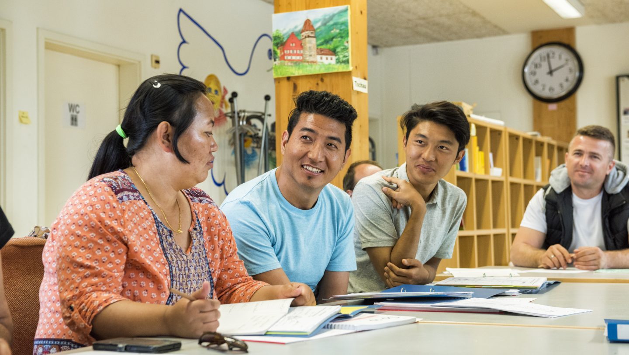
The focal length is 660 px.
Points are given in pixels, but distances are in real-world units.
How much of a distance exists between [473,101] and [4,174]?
5.65 metres

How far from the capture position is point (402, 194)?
2441 mm

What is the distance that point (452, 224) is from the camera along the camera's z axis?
2684mm

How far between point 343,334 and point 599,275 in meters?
1.76

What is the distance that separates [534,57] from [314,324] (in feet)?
23.4

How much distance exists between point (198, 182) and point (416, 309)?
2.07 feet

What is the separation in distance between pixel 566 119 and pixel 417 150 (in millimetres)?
5628

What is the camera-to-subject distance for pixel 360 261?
8.47 ft

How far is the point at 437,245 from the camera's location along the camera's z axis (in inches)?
102

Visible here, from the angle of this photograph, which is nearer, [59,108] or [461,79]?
[59,108]

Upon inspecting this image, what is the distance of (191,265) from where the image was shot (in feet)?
5.10

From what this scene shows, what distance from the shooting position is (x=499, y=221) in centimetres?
602

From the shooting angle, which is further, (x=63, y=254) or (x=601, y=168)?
(x=601, y=168)

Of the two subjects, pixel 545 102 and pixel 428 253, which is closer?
pixel 428 253

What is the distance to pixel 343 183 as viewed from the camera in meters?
3.74

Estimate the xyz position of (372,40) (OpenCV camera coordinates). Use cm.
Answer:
(71, -168, 812)

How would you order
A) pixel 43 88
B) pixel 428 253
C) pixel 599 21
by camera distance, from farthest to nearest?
pixel 599 21 > pixel 43 88 > pixel 428 253

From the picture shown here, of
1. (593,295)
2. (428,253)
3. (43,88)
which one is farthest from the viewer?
(43,88)

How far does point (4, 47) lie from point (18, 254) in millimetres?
2748

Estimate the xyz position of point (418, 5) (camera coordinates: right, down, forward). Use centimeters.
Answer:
(104, -172, 662)

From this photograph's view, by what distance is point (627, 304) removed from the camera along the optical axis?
71.0 inches

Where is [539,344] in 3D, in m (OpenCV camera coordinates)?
(0.41, 0.30, 1.21)

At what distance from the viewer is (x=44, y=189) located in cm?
433
